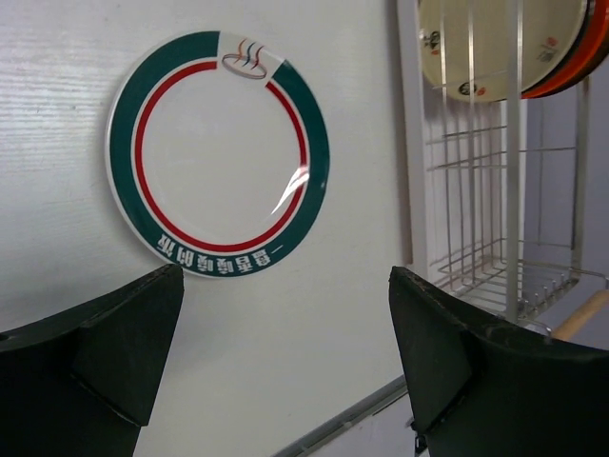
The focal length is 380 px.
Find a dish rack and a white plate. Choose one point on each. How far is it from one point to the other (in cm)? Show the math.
Dish rack: pixel (482, 247), depth ≈ 57.5 cm
White plate: pixel (219, 161), depth ≈ 31.1 cm
Offset in the image plane ≈ 36.2 cm
Depth offset = 57.5 - 31.1 = 26.4 cm
Distance = sqrt(offset in the image plane^2 + depth offset^2) = sqrt(36.2^2 + 26.4^2) = 44.8 cm
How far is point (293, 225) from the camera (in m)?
0.356
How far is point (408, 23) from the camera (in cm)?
40.5
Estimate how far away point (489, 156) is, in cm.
58.1
